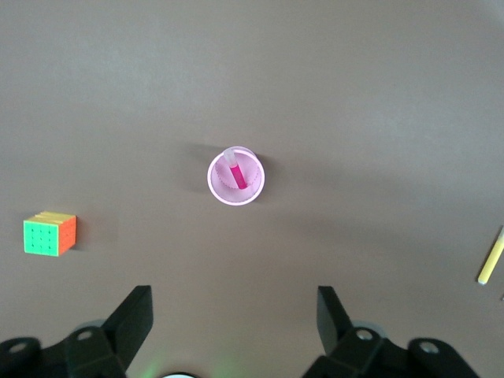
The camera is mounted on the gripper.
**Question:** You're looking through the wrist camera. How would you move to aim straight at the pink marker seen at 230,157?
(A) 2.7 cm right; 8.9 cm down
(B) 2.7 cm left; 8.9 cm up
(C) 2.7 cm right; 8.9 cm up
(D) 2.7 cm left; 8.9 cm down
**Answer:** (B)

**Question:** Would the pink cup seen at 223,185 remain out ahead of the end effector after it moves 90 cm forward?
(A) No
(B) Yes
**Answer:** (A)

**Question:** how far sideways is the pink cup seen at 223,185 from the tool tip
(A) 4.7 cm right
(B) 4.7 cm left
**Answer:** (B)

